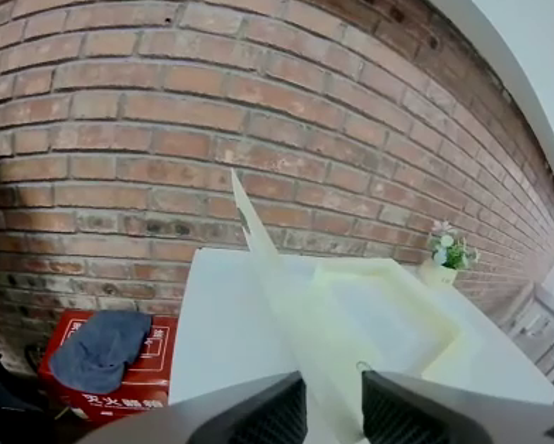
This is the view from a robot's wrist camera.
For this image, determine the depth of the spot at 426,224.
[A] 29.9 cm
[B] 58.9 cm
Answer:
B
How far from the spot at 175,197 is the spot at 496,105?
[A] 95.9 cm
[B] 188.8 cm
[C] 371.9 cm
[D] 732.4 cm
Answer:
A
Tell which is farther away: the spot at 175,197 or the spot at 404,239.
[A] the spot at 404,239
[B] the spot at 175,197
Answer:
A
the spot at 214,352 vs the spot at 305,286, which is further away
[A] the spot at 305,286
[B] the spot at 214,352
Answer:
A
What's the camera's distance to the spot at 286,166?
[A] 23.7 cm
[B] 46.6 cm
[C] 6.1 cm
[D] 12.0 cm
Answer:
B
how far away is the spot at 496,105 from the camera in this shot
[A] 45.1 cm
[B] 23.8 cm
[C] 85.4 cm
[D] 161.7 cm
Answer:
A
